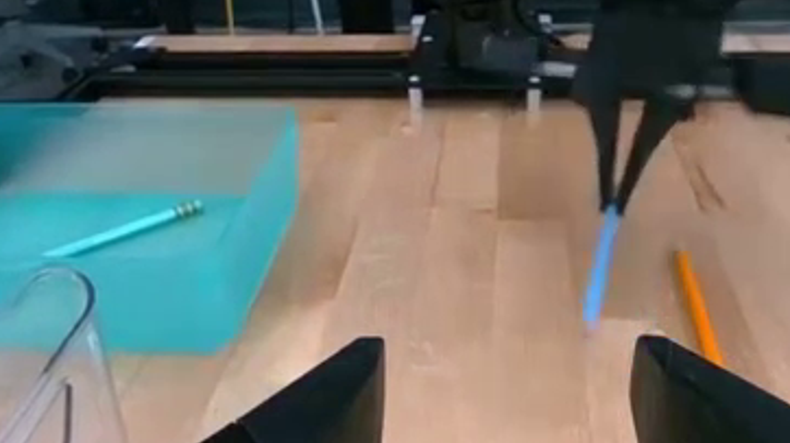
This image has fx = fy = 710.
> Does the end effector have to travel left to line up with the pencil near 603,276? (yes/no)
No
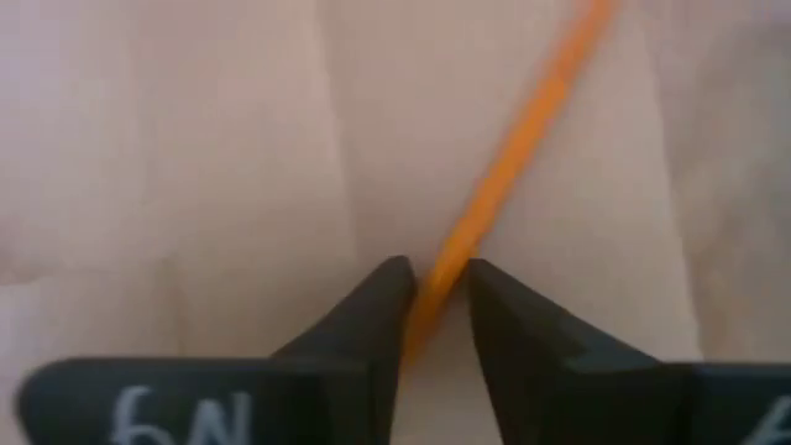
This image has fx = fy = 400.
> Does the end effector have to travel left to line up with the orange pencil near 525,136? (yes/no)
No
